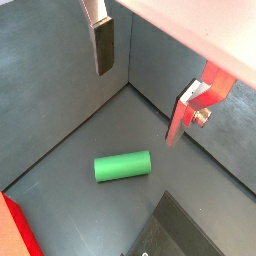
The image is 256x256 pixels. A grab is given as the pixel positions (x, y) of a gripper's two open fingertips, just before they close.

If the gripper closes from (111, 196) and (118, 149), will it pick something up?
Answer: Yes

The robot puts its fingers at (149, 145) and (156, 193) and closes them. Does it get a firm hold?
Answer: No

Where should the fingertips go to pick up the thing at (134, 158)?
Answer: [[119, 147], [121, 197]]

